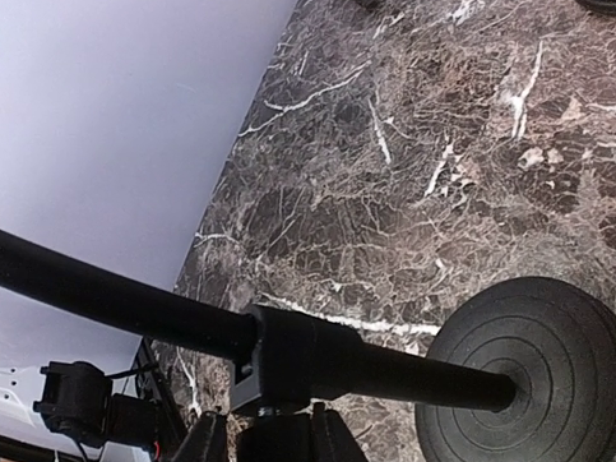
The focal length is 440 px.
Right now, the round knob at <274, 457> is 12 mm from the gripper tips.
